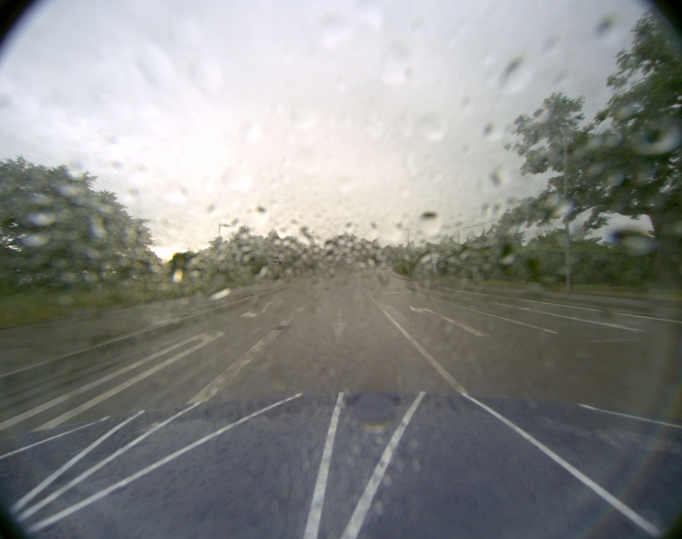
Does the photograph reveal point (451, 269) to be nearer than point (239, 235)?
Yes

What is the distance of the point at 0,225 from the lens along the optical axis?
13281 millimetres

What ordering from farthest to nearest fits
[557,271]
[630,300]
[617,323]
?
[557,271] > [630,300] > [617,323]

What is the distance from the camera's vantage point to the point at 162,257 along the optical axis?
216 ft

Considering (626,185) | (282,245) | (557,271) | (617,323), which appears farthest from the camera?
(282,245)

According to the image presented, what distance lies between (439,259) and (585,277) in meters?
13.5

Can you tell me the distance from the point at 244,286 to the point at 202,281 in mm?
3194

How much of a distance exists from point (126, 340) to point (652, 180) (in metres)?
20.0

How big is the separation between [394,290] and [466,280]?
10865mm

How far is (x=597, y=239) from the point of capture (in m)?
29.6

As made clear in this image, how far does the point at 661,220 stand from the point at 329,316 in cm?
1682

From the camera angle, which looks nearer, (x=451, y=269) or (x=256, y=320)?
(x=256, y=320)

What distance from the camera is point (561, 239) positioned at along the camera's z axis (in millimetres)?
39074

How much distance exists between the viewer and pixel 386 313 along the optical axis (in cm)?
880

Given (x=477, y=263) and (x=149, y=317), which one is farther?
(x=477, y=263)

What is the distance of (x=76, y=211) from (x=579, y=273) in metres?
41.6

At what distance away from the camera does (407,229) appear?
4108 centimetres

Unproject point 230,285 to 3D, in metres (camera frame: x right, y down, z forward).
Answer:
(-8.58, 1.05, 18.44)

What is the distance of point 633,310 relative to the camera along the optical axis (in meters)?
7.72

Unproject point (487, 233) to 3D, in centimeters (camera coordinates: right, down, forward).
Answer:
(1778, -468, 2922)

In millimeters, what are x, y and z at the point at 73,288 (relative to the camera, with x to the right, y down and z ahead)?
(-18075, 1085, 16086)

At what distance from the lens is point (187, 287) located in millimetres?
13927

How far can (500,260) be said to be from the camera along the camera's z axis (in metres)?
25.9
